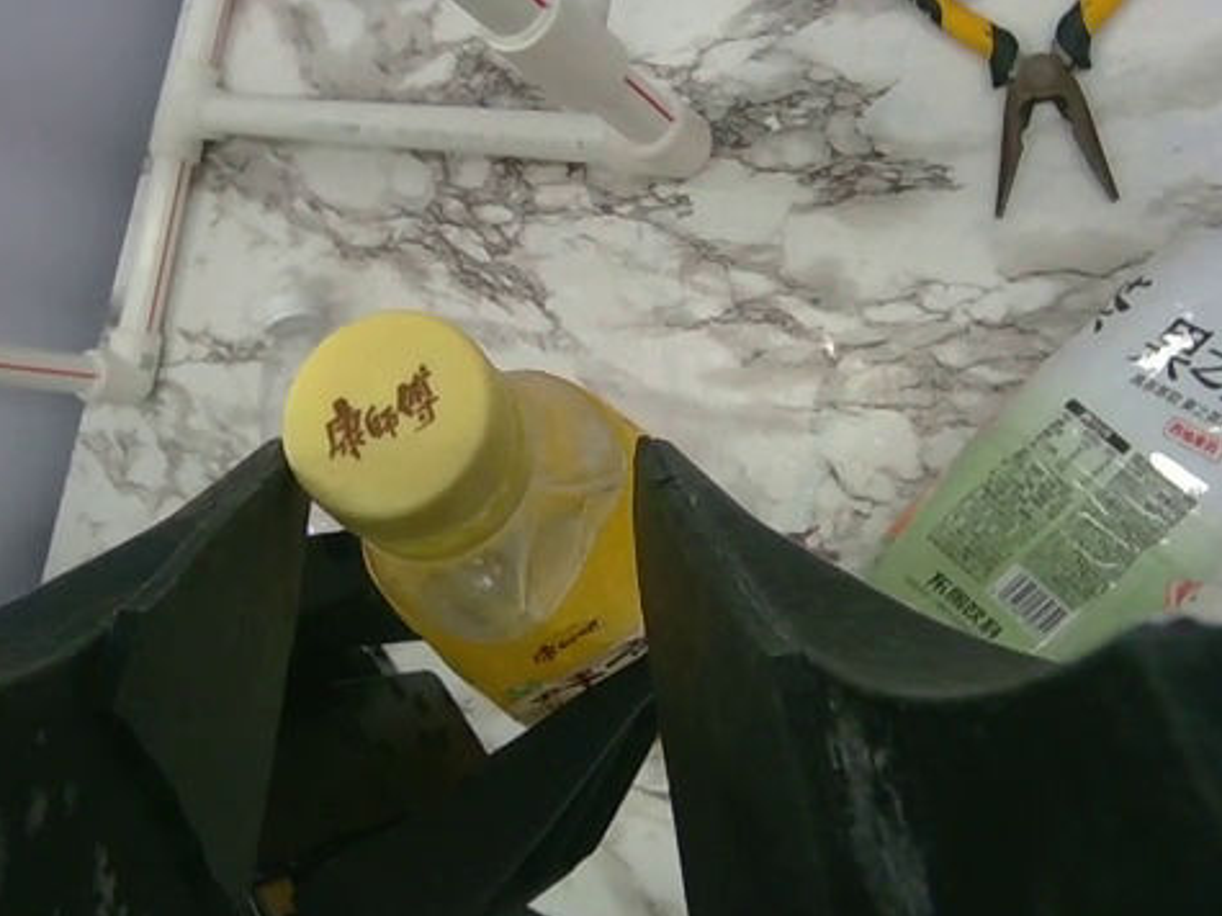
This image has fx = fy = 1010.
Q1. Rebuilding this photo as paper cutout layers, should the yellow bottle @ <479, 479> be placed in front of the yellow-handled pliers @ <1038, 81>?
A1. yes

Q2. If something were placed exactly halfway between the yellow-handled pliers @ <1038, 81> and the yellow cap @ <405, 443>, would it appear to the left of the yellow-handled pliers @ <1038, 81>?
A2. yes

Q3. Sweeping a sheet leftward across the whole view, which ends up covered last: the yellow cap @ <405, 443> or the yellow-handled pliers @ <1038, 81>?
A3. the yellow cap

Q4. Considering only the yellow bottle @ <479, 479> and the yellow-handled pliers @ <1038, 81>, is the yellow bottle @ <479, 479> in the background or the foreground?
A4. the foreground

